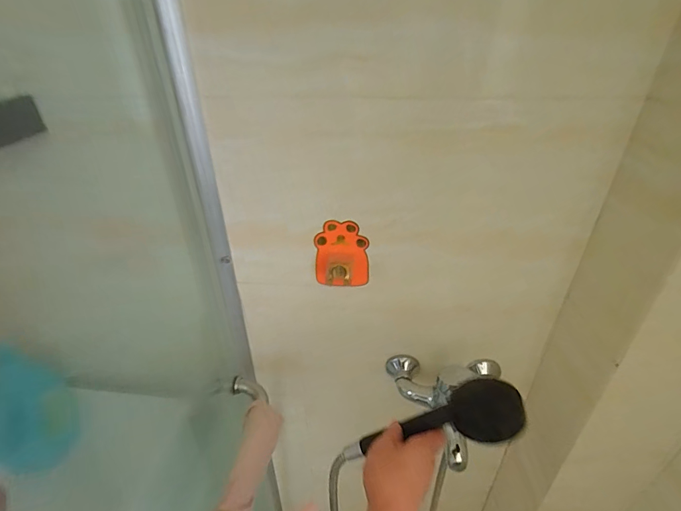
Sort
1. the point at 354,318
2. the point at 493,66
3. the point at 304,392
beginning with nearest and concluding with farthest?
the point at 493,66
the point at 354,318
the point at 304,392

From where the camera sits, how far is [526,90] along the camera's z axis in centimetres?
46.3

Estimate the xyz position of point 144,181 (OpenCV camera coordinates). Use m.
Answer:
(-0.349, -0.132, 0.650)

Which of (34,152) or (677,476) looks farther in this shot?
(677,476)

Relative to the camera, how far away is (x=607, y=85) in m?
0.442

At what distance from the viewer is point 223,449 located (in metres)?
0.675

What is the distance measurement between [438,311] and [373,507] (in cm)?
35.6

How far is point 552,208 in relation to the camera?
53.0cm

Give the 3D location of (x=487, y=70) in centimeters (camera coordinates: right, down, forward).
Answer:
(18.1, -22.7, 44.9)

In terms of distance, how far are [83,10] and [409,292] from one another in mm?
622

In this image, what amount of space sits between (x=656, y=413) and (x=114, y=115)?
0.885 meters

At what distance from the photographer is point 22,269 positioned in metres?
0.753

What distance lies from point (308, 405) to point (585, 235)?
59.7 cm

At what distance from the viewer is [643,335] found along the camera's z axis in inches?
17.30

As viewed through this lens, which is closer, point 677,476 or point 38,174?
point 38,174

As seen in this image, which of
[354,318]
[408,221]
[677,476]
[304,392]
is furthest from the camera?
[677,476]

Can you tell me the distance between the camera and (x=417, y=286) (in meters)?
0.629

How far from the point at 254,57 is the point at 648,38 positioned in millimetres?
449

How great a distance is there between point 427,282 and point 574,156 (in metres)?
0.278

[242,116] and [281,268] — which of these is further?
[281,268]

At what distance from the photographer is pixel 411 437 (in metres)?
0.431

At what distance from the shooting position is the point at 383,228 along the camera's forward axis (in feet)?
1.860

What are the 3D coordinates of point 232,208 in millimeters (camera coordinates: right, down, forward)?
(-169, -74, 572)
